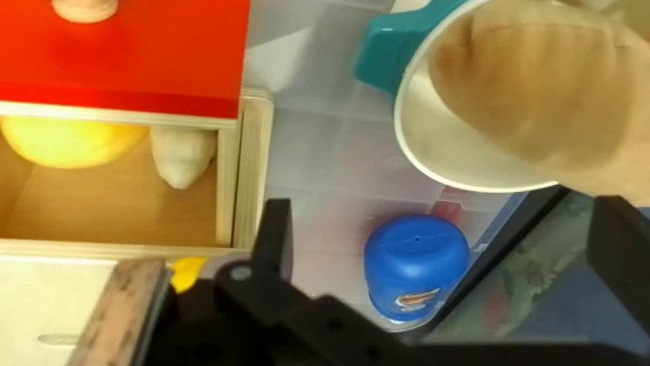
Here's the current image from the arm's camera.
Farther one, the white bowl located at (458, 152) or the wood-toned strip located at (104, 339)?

The white bowl

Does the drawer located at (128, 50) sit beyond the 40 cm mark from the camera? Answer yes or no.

No

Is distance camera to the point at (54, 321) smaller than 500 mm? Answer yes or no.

Yes

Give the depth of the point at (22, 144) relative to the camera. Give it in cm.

About 22.2 cm

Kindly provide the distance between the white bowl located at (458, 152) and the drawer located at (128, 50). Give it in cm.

About 15.5 cm

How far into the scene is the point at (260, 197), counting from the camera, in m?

About 0.277 m

